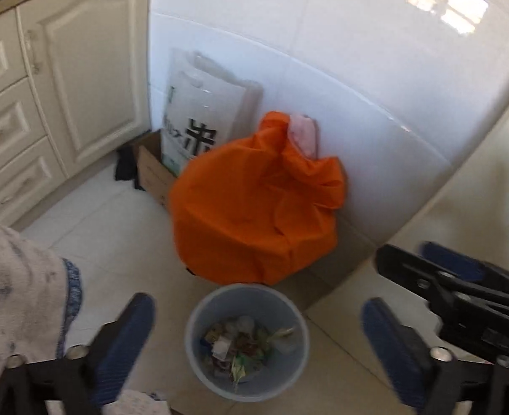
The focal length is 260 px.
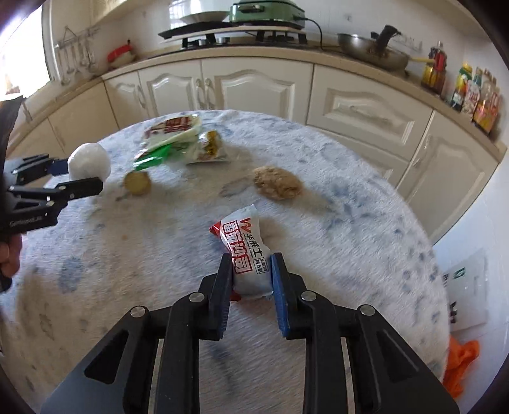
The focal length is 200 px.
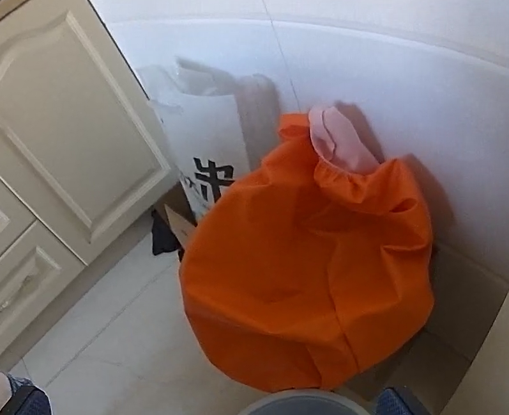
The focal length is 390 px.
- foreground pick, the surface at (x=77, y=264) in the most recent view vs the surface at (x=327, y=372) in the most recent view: surface at (x=327, y=372) in the most recent view
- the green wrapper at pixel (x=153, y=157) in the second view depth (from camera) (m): 0.15
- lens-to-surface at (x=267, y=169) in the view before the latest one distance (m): 0.16
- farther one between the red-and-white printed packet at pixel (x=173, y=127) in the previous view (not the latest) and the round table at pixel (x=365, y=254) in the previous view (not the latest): red-and-white printed packet
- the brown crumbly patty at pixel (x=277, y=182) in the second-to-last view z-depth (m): 0.15
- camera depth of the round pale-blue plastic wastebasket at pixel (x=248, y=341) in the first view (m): 0.65
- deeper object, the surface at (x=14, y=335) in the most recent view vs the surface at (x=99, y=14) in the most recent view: surface at (x=14, y=335) in the most recent view
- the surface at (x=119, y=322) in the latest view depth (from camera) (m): 0.98
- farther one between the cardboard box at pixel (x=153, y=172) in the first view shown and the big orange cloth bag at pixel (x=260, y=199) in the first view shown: cardboard box
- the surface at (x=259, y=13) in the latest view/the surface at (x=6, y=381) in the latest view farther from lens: surface at (x=259, y=13) in the latest view
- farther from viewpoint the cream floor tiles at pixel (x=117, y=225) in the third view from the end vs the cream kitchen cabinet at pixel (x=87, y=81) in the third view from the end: cream floor tiles
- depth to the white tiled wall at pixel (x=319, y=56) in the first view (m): 0.43
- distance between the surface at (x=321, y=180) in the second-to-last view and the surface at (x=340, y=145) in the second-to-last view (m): 0.08
